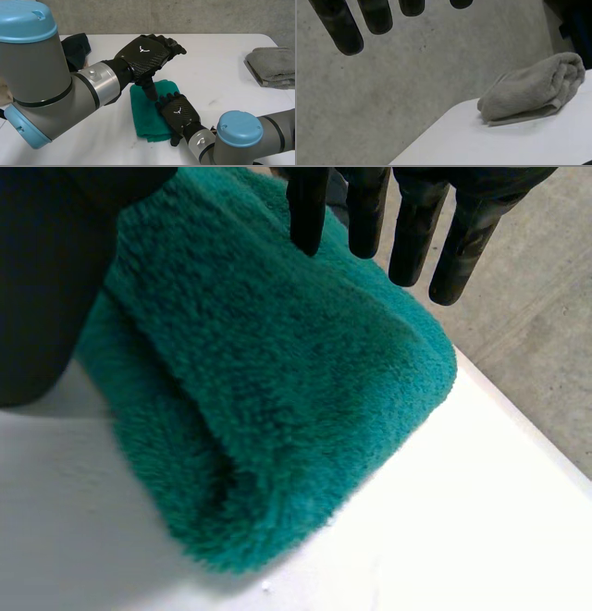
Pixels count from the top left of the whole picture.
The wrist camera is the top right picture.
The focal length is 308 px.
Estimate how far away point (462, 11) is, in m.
1.109
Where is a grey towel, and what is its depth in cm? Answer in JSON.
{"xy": [531, 89], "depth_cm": 58.6}
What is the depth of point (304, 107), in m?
0.649
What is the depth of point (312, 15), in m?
0.691
